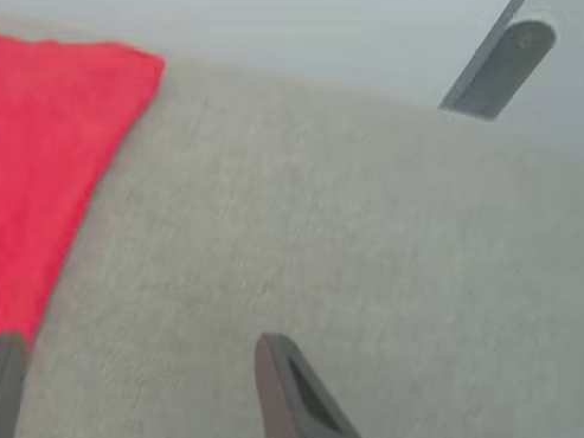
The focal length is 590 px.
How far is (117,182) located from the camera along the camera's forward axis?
11.86 inches

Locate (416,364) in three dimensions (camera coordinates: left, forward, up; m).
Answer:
(-0.056, 0.299, -0.069)

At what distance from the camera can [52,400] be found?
0.239 meters

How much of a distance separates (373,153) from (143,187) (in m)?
0.134

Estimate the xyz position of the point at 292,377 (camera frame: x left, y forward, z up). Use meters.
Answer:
(0.000, 0.098, -0.026)

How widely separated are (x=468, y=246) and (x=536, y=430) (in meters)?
0.094

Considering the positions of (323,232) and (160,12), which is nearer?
(323,232)

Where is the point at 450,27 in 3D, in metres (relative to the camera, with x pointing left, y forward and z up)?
(-0.118, 0.511, 0.148)

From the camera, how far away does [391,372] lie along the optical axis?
0.961 feet

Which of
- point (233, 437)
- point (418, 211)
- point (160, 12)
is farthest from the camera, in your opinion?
point (160, 12)

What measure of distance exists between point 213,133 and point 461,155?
0.143 meters

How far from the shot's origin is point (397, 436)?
0.914ft

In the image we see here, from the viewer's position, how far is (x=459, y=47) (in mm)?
527

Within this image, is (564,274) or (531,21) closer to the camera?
(564,274)

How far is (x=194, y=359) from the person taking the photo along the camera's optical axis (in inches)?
10.48

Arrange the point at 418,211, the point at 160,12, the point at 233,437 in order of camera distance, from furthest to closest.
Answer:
the point at 160,12 > the point at 418,211 > the point at 233,437

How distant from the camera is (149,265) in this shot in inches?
11.10

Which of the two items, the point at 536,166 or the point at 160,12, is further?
the point at 160,12

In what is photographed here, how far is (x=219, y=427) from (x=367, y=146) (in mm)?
184

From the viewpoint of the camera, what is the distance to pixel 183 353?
0.266m

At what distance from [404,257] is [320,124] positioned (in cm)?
9.1

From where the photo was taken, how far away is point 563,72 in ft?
2.043

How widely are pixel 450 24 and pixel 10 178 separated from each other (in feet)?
1.205
